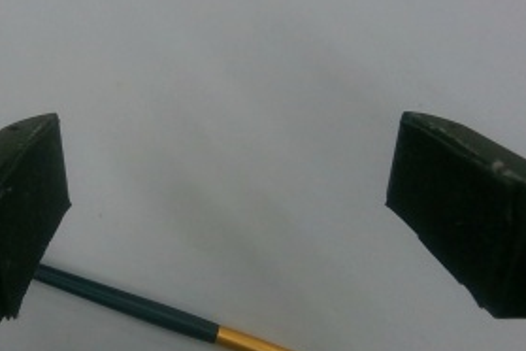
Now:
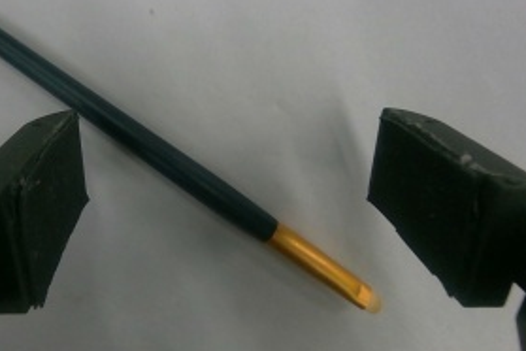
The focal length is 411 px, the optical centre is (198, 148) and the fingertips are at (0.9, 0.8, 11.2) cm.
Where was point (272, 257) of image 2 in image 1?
out of view
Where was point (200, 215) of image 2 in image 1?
[148, 332]
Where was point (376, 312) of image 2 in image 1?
out of view
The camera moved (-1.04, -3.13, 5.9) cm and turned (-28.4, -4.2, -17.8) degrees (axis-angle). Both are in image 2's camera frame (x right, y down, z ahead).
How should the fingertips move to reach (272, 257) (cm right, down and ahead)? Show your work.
In image 1: out of view, so can't triangulate
Depth by eye ≈ 11.9 cm
Right of the camera = (x - centre x) * depth / focal length = (272 - 198) * 11.9 / 411 = 2.1 cm
Down from the camera = (y - centre y) * depth / focal length = (257 - 148) * 11.9 / 411 = 3.2 cm
Offset = (right, down, depth) - fingertips = (2.1, 3.2, 11.9) - (0.9, 0.8, 11.2) = (1.2, 2.4, 0.7) cm
Between the fingers? no
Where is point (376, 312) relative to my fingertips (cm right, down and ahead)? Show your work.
In image 1: out of view, so can't triangulate
Depth by eye ≈ 12.3 cm
Right of the camera = (x - centre x) * depth / focal length = (376 - 198) * 12.3 / 411 = 5.3 cm
Down from the camera = (y - centre y) * depth / focal length = (312 - 148) * 12.3 / 411 = 4.9 cm
Offset = (right, down, depth) - fingertips = (5.3, 4.9, 12.3) - (0.9, 0.8, 11.2) = (4.4, 4.1, 1.1) cm
Between the fingers? no
